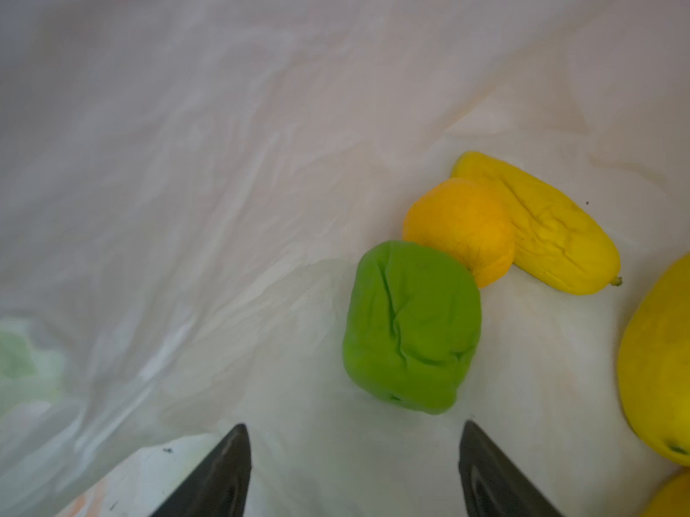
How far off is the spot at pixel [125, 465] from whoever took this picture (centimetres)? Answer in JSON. {"answer_cm": 14.2}
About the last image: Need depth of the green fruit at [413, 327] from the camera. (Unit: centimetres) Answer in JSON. {"answer_cm": 12.6}
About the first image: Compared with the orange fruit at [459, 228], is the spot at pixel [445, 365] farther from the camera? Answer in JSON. {"answer": false}
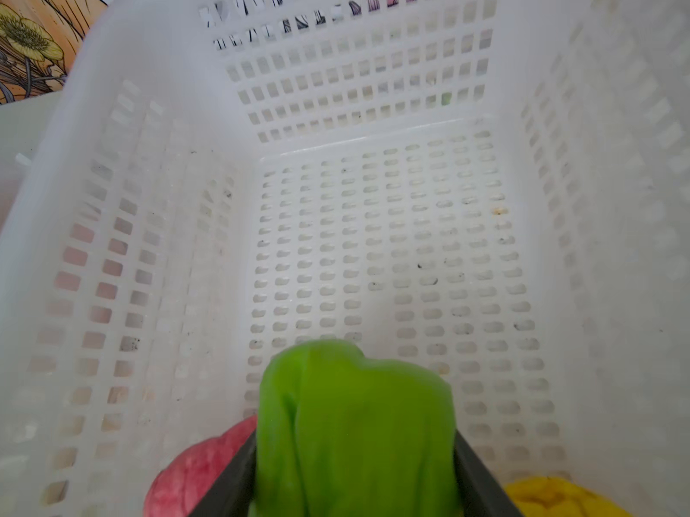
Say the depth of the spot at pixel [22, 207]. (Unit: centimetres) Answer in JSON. {"answer_cm": 12.3}
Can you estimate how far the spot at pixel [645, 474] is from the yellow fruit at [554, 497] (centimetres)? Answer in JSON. {"answer_cm": 5.2}
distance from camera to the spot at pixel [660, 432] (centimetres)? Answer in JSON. {"answer_cm": 10.7}
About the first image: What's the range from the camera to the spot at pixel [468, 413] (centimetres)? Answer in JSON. {"answer_cm": 15.7}
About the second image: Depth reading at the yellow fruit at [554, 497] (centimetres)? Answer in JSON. {"answer_cm": 9.5}
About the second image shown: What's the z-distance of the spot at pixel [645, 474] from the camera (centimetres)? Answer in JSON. {"answer_cm": 11.0}
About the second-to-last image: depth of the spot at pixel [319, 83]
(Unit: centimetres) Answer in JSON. {"answer_cm": 32.6}
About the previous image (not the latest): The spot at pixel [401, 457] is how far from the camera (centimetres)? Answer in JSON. {"answer_cm": 14.5}
